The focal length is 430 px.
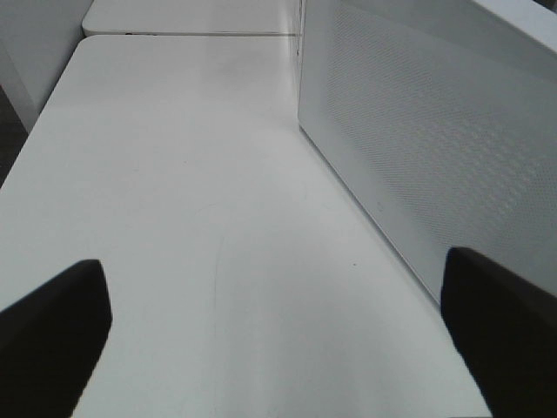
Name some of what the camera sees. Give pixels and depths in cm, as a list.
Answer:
- white microwave door (418, 148): 34.2 cm

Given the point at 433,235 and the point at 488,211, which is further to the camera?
the point at 433,235

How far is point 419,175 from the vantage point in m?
0.35

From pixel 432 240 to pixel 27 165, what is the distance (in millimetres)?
452

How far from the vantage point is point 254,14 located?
737mm

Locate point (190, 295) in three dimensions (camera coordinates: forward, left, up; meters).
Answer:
(0.401, 0.081, -0.098)

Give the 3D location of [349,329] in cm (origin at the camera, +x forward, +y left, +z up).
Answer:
(38.2, -6.4, -12.4)

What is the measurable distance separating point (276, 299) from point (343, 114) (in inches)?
7.57

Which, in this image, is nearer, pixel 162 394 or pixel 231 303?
pixel 162 394

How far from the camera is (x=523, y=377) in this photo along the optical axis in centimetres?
8.8

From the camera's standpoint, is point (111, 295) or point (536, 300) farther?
point (111, 295)

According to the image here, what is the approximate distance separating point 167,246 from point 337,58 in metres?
0.25

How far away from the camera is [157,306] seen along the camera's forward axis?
1.295ft

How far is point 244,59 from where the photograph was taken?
2.143ft

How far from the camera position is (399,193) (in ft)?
1.27

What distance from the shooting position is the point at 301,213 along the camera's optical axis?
1.522 feet

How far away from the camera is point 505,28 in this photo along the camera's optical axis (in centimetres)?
23.6

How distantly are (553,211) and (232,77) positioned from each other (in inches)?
18.52
